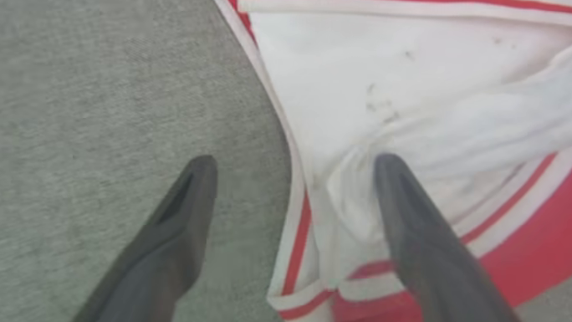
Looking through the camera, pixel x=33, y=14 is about 5.7 inches away.
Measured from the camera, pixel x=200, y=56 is 5.7 inches away.
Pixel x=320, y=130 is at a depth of 5.1 inches.
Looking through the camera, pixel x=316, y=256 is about 5.2 inches away.
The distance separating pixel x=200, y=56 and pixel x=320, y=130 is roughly 2.1 inches.
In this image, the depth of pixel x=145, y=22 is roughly 5.7 inches.
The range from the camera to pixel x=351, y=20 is 5.2 inches.
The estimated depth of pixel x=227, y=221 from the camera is 5.5 inches.
